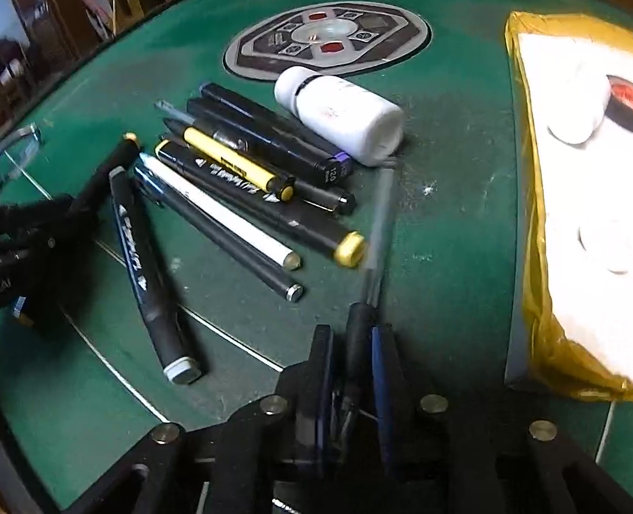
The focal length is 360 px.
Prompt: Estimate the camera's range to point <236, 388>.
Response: Maybe 12.7 cm.

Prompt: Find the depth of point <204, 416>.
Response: I'd say 12.3 cm.

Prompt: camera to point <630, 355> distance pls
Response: It's 9.5 cm away.

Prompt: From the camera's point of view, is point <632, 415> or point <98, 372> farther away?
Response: That would be point <98, 372>.

